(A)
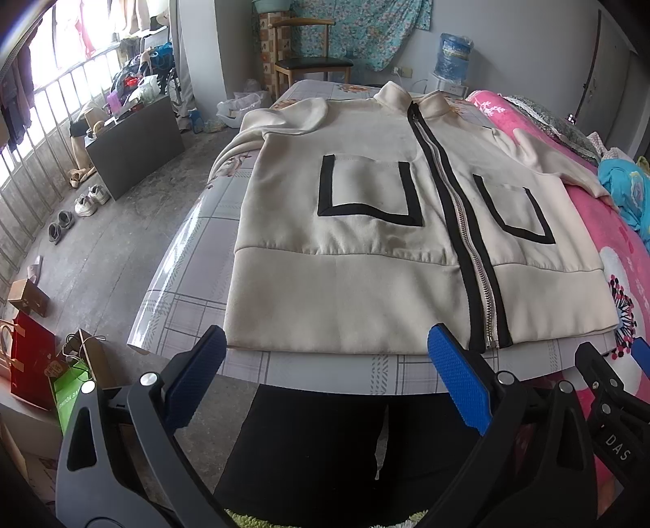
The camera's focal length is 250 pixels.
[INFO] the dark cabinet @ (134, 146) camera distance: 38 in
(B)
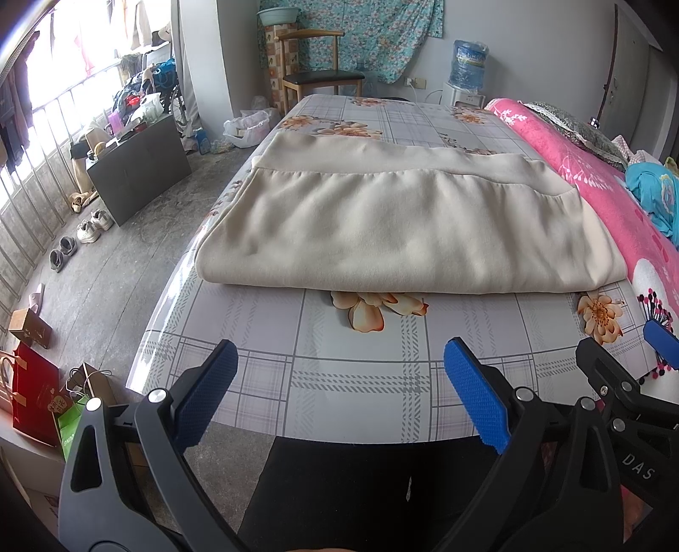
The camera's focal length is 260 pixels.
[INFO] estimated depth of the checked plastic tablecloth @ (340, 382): 7 in
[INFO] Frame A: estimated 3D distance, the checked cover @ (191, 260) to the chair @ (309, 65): 55 in
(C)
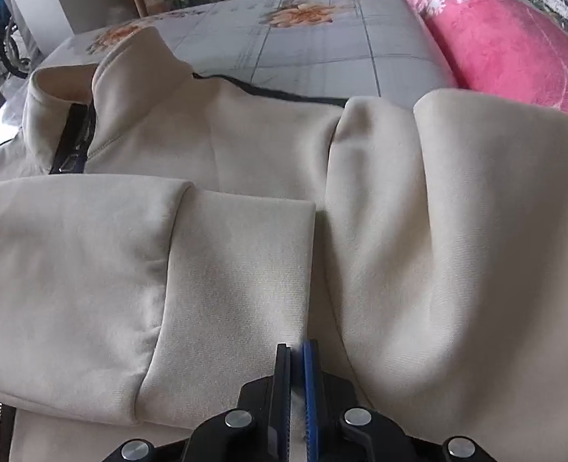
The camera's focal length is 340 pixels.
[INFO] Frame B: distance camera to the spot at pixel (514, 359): 7 in
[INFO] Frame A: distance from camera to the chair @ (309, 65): 43 in
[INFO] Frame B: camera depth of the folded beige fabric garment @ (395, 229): 9 in
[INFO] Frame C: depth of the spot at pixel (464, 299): 4 in
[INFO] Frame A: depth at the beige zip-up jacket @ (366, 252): 9 in
